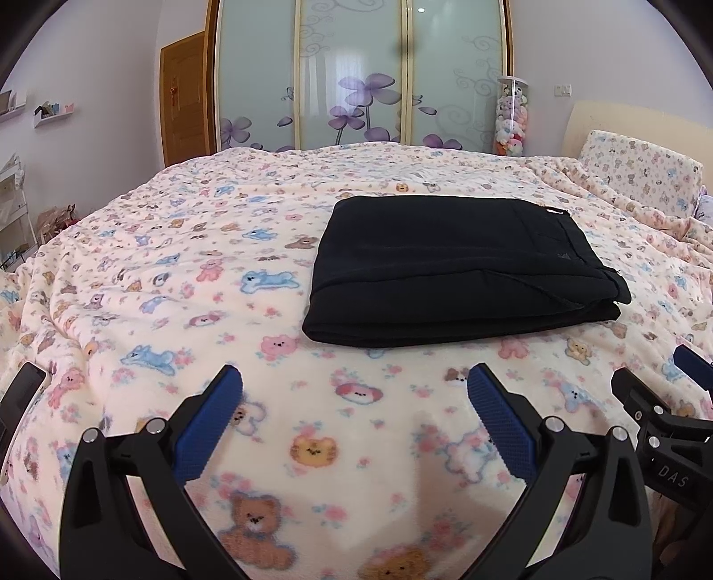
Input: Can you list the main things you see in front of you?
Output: I see folded black fabric on a bed with a patterned blanket, a pillow, a wardrobe with flower designs, a wooden door, wall shelves, a clear cylinder of plush toys and part of a phone-like device.
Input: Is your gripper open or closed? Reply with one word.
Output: Open
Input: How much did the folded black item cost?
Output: I can't tell its price from what I see.
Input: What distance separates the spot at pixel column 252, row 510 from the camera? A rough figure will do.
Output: approximately 0.08 metres
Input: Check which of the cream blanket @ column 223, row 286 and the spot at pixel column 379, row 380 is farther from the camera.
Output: the cream blanket @ column 223, row 286
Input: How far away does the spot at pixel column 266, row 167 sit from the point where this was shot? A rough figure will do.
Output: approximately 0.74 metres
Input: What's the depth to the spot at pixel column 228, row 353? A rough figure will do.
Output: approximately 0.17 metres
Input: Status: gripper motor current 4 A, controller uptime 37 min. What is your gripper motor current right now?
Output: 4 A
